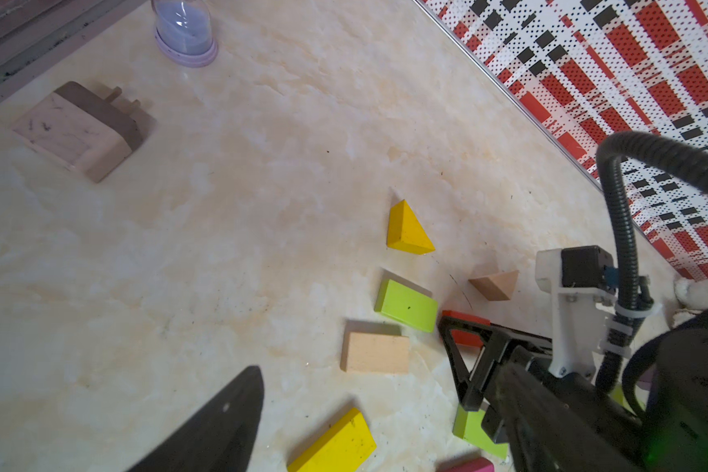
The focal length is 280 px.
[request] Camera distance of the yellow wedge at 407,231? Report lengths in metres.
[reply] 0.263
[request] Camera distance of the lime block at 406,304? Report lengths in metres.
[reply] 0.260
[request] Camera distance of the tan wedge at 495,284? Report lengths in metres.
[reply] 0.302
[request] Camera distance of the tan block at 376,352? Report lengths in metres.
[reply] 0.236
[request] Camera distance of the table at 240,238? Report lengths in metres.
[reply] 0.221
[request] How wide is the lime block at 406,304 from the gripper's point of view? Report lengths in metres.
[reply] 0.032
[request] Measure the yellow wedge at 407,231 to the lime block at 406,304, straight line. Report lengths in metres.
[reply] 0.064
